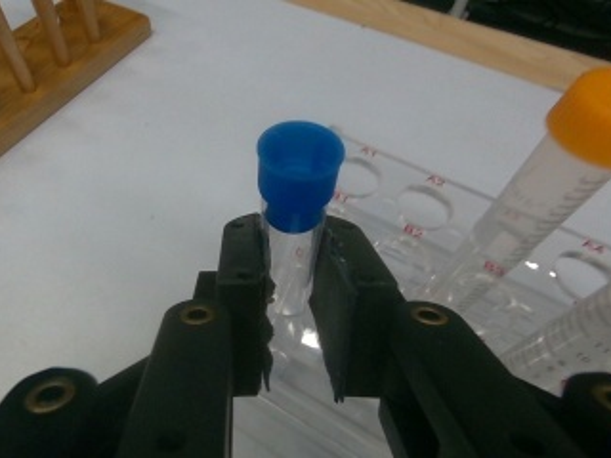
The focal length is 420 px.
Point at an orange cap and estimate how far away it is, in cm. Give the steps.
Location: (600, 115)
Edges: (599, 69), (599, 166)
Size in pixels = 166 - 69 = 97 px
Physical size ≈ 2.0 cm
Distance from the camera = focal length × physical size / size in pixels = 420 × 2.0 / 97 = 8.7 cm
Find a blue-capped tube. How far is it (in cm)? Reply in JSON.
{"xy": [300, 147], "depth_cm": 6.5}
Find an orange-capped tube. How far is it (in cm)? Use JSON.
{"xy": [594, 144], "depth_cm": 8.4}
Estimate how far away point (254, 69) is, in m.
0.28
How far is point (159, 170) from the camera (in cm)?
23.0
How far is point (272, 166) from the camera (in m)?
0.06
